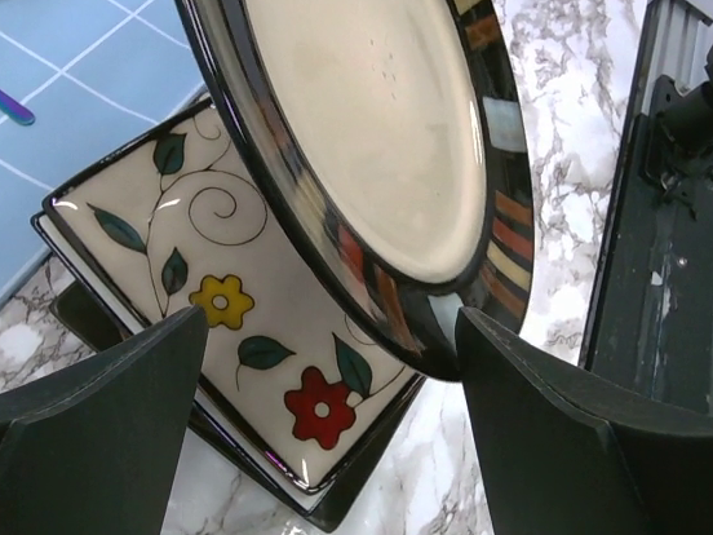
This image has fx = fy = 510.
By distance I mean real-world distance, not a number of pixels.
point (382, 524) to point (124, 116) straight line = 329 mm.
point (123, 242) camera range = 270 mm.
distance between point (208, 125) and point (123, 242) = 91 mm.
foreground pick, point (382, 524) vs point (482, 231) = Point (482, 231).
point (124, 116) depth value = 359 mm.
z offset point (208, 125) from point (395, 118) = 121 mm.
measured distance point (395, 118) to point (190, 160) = 161 mm.
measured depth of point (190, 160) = 301 mm.
